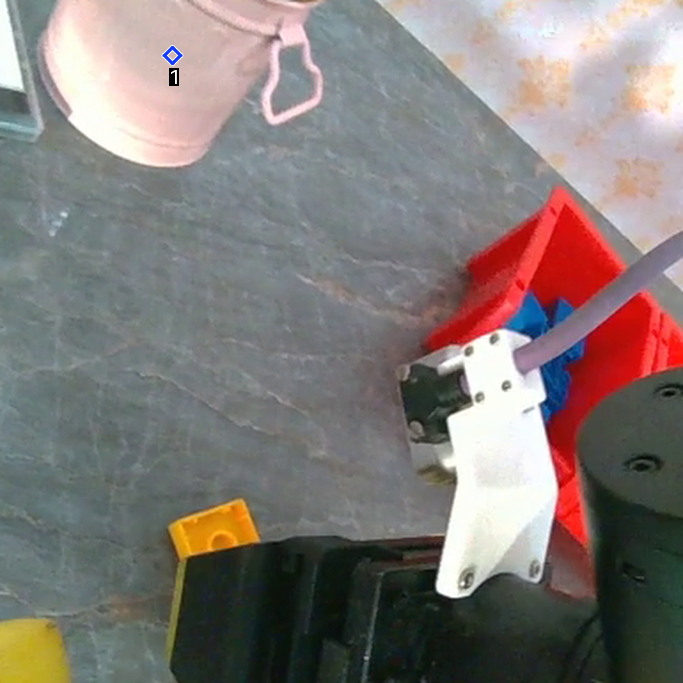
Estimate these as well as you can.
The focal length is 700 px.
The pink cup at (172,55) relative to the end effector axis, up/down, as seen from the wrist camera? up by 7.3 cm
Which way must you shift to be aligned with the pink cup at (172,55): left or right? left
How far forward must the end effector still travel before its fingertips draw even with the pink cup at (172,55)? 25.6 cm
